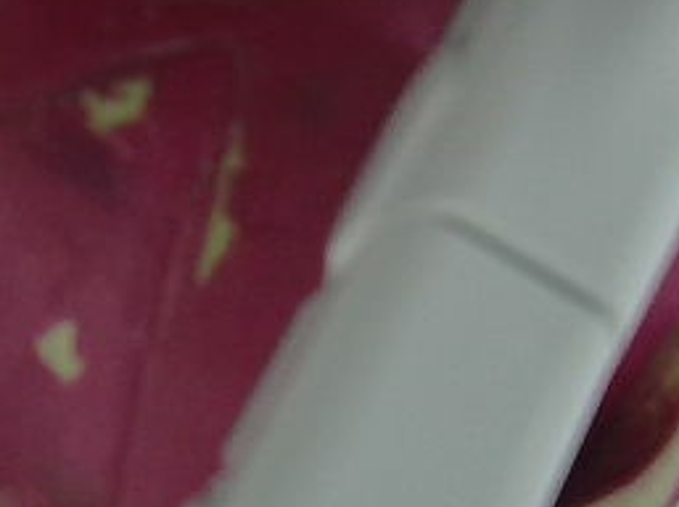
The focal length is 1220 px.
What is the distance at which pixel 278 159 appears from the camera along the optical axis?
0.088 metres

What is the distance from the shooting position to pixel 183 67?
0.090m

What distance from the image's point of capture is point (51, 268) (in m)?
0.091

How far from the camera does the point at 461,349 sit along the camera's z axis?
2.61 inches

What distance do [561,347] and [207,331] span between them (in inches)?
1.21

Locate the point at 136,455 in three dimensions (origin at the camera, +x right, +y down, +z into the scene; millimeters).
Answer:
(-15, 15, 93)

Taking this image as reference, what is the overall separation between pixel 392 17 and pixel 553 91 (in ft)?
0.083

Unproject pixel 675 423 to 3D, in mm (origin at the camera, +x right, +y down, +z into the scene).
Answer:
(28, 14, 106)

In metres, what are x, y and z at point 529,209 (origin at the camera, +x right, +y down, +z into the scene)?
(0.010, -0.002, 0.067)

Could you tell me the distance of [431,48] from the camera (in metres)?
0.089

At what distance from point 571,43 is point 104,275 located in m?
0.041

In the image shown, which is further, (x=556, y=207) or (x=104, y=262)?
(x=104, y=262)

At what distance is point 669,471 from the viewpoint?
109 mm

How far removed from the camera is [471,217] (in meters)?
0.067

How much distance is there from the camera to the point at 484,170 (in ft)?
0.220

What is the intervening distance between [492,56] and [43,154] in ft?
0.127

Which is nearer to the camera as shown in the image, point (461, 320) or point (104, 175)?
point (461, 320)

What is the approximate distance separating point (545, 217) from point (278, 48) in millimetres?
30

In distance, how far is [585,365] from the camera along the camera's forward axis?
6.9cm
